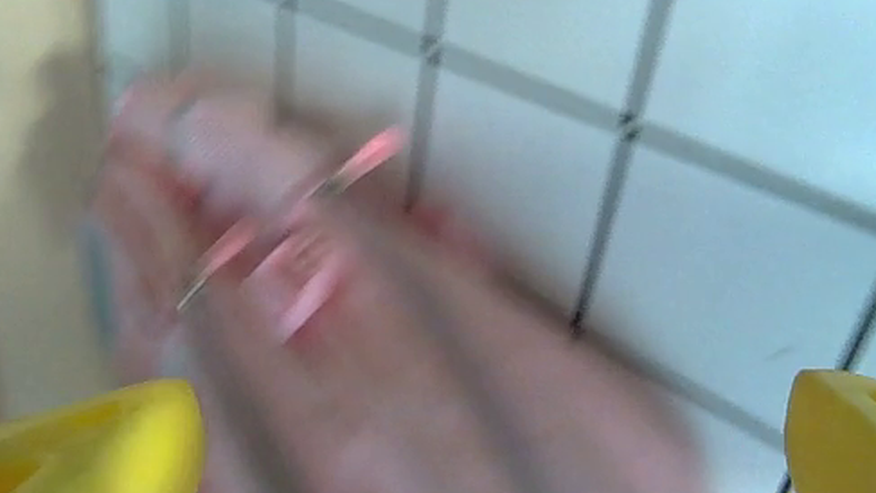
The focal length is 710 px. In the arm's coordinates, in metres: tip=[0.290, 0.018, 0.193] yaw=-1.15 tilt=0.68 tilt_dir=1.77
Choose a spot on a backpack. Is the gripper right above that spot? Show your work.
Backpack: pixel (331, 416)
Going straight down, the gripper lands at: (837, 112)
Gap right in the image ≈ -0.159 m
Gap up in the image ≈ -0.138 m
Image right, in the arm's axes = (cos(yaw), sin(yaw)) = (cos(-1.15), sin(-1.15)) = (0.408, -0.913)
Image up, in the arm's axes = (-sin(yaw), cos(yaw)) = (0.913, 0.408)
Move = gap right · image right + gap up · image up = -0.159 · (0.408, -0.913) + (-0.138) · (0.913, 0.408) = (-0.191, 0.089) m
Goal = tip + move = (0.290, 0.018) + (-0.191, 0.089) = (0.099, 0.107) m
Distance to move = √((-0.191)² + 0.089²) = 0.211 m
Lined up (within 0.02 m)? 0.211 ≥ 0.02, so no
